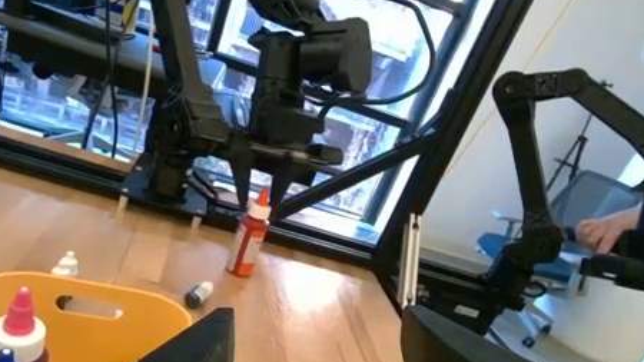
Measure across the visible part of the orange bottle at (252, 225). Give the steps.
Actual size ≈ 11.2 cm
Endpoints: (236, 273), (266, 188)
Size in the image = sqrt((266 - 236)^2 + (273 - 188)^2) = 90 px
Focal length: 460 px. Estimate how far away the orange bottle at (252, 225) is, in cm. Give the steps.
Depth = focal length * actual size / size in the image = 460 * 11.2 / 90 = 57.2 cm
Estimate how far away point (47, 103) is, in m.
2.876
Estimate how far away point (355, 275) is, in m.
0.706
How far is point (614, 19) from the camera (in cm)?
237.7
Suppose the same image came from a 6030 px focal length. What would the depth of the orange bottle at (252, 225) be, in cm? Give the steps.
Depth = focal length * actual size / size in the image = 6030 * 11.2 / 90 = 750.4 cm
